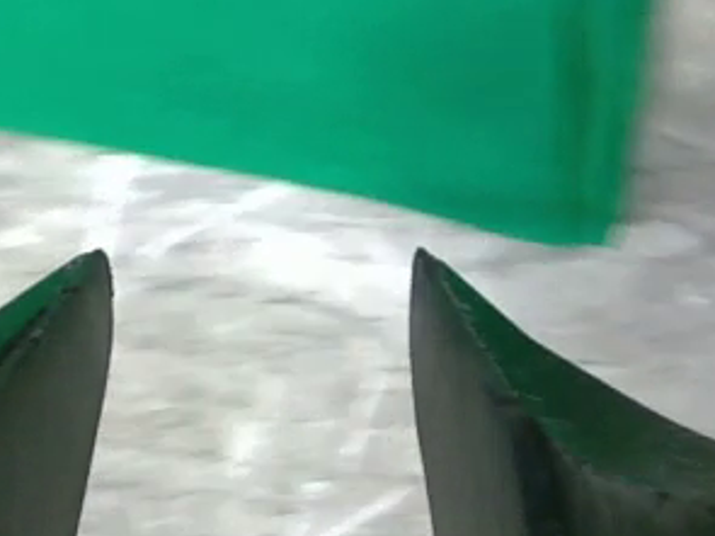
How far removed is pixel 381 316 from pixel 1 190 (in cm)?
10.4

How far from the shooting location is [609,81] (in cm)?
17.2

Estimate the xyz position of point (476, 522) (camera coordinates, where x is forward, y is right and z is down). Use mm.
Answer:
(101, 12, 26)

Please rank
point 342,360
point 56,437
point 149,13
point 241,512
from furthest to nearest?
1. point 241,512
2. point 342,360
3. point 149,13
4. point 56,437

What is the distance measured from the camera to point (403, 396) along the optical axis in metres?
0.22

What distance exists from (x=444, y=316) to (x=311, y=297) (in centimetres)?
10.3

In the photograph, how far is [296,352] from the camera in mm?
228

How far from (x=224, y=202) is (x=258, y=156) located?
0.02 m

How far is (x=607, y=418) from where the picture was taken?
87 mm

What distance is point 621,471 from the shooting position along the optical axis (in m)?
0.07

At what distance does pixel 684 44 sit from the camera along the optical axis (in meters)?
0.17

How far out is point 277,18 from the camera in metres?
0.19

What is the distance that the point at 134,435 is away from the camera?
0.848ft

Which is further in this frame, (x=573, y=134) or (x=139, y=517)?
(x=139, y=517)

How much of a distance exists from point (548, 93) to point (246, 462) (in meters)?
0.13

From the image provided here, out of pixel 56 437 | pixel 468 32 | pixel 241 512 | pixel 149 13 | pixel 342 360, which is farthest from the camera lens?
pixel 241 512

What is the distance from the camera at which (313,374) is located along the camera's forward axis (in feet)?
0.75

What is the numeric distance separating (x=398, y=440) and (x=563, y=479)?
0.527 feet

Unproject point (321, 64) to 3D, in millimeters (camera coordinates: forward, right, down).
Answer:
(191, -8, -42)

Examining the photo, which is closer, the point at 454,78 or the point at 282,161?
the point at 454,78

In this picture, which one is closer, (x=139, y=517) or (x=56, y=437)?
(x=56, y=437)

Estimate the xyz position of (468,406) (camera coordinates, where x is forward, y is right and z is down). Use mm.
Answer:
(102, 11, 14)

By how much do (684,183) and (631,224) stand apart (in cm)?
1.3
